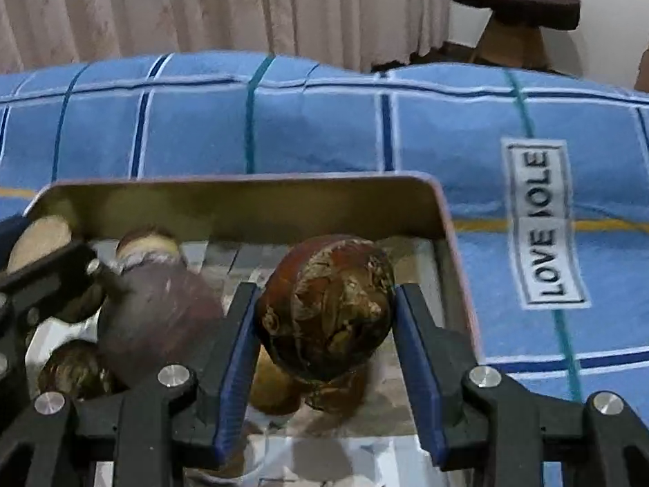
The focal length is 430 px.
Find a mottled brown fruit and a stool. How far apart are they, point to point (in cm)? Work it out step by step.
Mottled brown fruit: pixel (325, 303), depth ≈ 10.1 cm
Stool: pixel (525, 7), depth ≈ 149.4 cm
Difference across the image ≈ 112.1 cm
Depth difference = 149.4 - 10.1 = 139.3 cm
Straight-line distance = √(difference across the image² + depth difference²) = √(112.1² + 139.3²) = 178.8 cm
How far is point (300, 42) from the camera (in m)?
1.525
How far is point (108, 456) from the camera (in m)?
0.062
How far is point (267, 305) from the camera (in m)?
0.105
